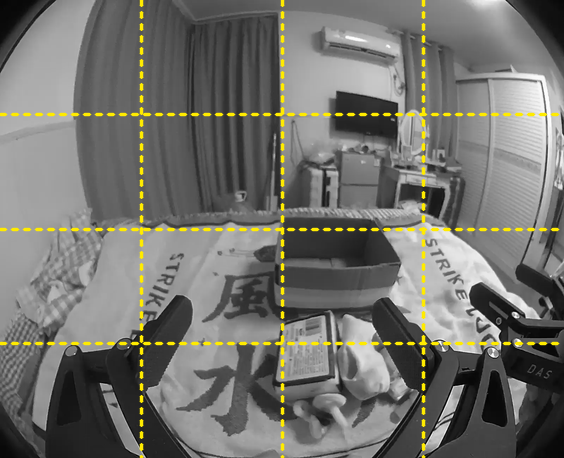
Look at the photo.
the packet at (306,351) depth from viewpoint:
24.6cm.
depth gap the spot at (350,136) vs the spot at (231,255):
148.4cm.
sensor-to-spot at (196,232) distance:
63.6cm.
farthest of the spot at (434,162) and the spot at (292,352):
The spot at (434,162).
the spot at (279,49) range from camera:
164.4cm.
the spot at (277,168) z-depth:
220.8cm.
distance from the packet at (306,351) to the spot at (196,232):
51.0cm.
